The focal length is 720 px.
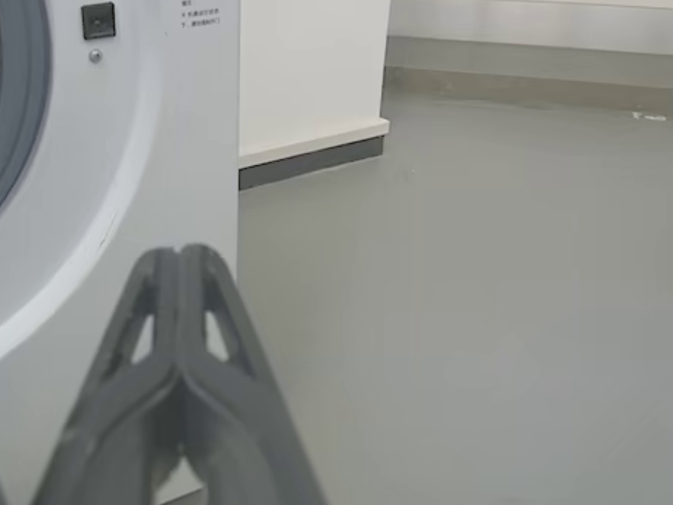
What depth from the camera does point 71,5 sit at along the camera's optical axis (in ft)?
1.38

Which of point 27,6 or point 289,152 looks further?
point 289,152

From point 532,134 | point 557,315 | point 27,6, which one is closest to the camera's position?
point 27,6

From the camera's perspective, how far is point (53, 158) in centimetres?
46.0

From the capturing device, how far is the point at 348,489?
746 mm

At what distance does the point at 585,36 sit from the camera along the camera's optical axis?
1916 mm

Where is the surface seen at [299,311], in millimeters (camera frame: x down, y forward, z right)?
(81, 997, -52)

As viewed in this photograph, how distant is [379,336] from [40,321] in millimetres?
546

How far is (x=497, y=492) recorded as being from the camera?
76.5 centimetres

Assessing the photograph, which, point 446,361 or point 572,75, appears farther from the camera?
point 572,75

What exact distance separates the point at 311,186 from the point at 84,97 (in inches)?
34.80

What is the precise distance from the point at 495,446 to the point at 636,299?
385 mm

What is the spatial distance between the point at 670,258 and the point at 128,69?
0.97 meters

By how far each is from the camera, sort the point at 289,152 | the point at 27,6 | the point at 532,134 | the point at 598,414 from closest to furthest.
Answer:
the point at 27,6 < the point at 598,414 < the point at 289,152 < the point at 532,134

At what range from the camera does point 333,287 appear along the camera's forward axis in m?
1.05

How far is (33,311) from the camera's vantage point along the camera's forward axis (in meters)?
0.49

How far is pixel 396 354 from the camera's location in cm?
93.7

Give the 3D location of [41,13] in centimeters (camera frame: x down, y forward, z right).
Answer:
(-14.7, 41.4, -17.9)

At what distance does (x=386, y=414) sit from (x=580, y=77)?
121.2 centimetres

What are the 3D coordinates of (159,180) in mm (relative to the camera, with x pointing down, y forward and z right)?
(-50, 496, -124)

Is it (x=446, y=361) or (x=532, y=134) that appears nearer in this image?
(x=446, y=361)

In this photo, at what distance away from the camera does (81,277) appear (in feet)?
1.62

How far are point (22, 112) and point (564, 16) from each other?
1.72 metres
